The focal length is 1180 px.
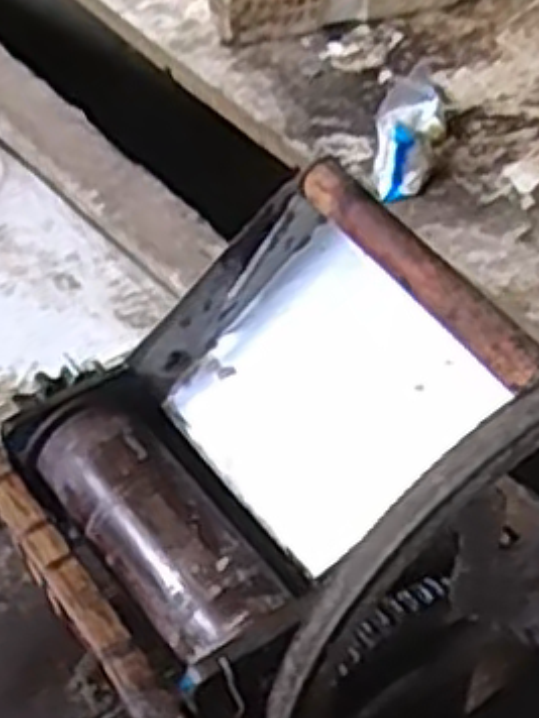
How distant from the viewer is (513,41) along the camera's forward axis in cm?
126.0

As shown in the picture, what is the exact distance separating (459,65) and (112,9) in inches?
15.08

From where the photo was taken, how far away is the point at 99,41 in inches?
65.30

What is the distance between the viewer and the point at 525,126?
115.4 cm

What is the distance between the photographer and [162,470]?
0.560 meters

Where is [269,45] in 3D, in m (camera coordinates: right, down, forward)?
(0.001, -0.329, 1.246)

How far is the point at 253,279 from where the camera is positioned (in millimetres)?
605

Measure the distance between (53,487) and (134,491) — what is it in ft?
0.163

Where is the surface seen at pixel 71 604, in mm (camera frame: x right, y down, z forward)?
(-87, 109, 526)

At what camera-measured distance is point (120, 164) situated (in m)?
1.154

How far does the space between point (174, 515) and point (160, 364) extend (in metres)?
0.095

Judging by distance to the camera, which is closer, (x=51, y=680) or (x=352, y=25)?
(x=51, y=680)

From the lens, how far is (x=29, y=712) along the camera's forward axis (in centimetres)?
72.4

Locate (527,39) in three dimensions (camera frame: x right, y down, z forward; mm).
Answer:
(279, -345, 1262)

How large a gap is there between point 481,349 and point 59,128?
777mm

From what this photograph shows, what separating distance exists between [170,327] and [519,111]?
2.272 ft

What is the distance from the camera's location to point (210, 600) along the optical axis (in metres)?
0.505

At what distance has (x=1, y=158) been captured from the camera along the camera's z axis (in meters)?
1.170

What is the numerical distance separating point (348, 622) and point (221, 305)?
22.2cm
